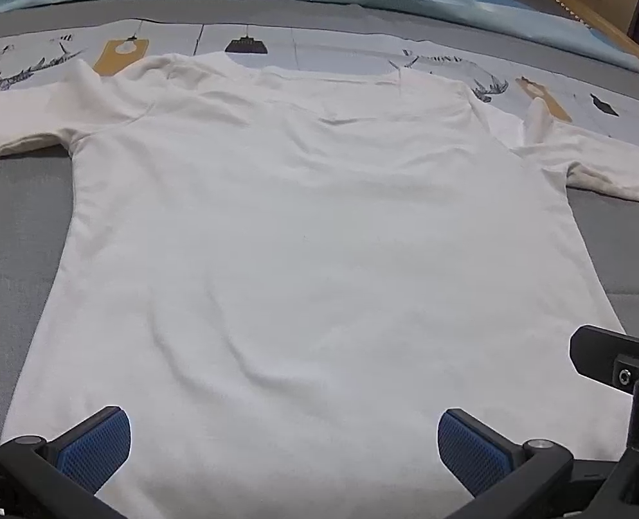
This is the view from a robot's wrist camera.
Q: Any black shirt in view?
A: no
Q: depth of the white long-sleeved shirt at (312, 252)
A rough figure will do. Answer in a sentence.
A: The camera's distance to the white long-sleeved shirt at (312, 252) comes out to 0.35 m.
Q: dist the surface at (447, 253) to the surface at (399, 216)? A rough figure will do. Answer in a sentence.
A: The distance of the surface at (447, 253) from the surface at (399, 216) is about 0.05 m.
